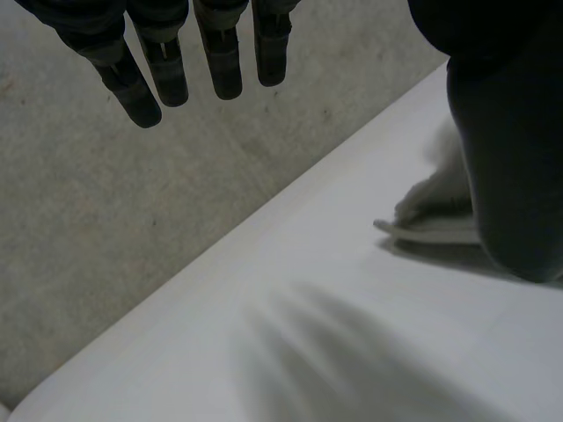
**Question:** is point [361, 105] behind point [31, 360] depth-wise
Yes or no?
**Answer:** yes

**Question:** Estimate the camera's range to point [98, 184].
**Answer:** 58.6 cm, roughly.

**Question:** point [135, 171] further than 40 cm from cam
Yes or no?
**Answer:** yes

